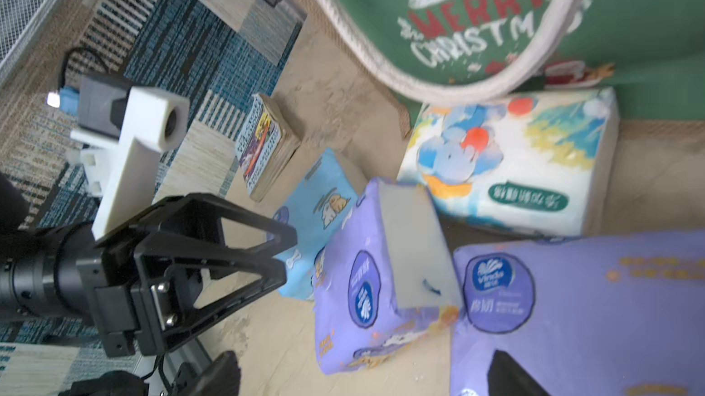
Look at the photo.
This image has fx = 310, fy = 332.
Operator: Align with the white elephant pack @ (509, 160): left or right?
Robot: right
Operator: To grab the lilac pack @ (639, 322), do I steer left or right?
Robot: right
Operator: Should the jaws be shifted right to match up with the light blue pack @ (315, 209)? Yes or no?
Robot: No.
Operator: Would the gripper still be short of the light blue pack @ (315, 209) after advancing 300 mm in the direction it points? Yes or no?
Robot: No.
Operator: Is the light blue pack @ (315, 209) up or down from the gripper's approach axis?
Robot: Down.
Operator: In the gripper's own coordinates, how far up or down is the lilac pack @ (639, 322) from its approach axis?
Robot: Down 21 mm.
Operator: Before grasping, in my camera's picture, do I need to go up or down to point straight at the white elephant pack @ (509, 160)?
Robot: up
